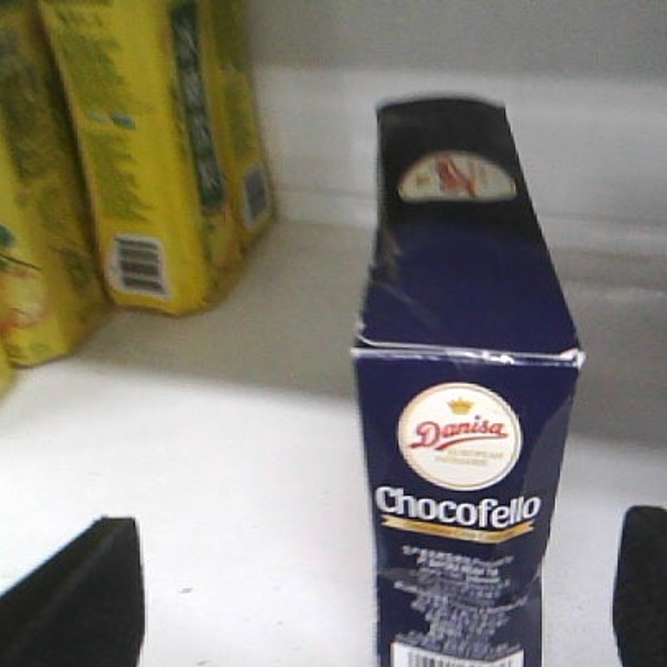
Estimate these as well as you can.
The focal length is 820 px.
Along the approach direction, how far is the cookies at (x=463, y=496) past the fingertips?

Approx. 4.4cm.

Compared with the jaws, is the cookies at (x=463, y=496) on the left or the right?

Right.

